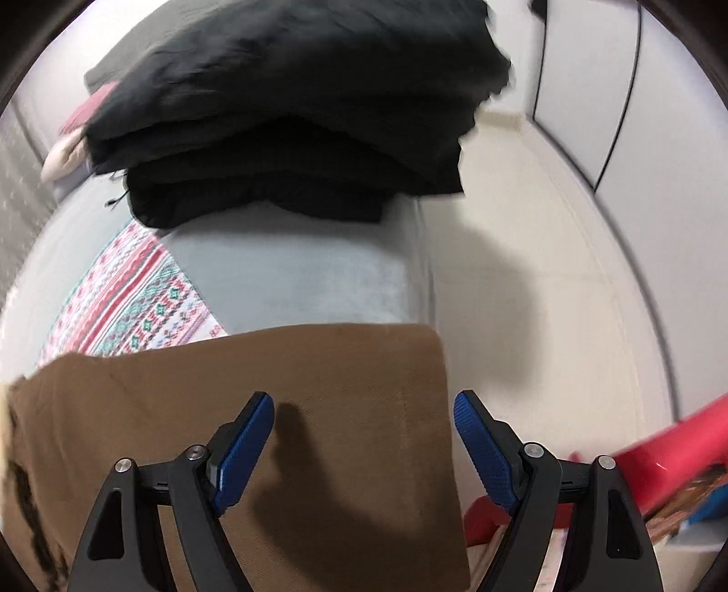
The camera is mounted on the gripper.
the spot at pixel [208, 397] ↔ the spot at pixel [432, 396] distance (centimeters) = 11
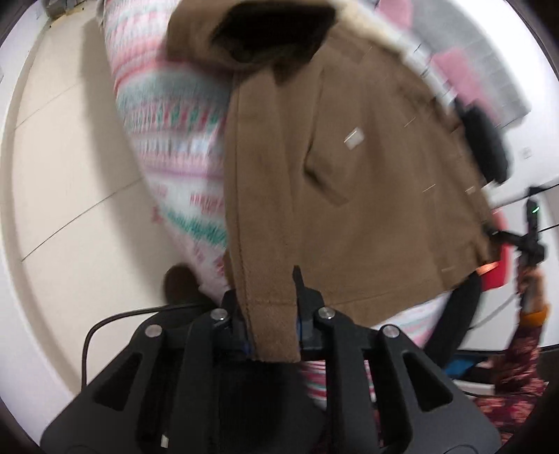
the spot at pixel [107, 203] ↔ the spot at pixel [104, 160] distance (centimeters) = 15
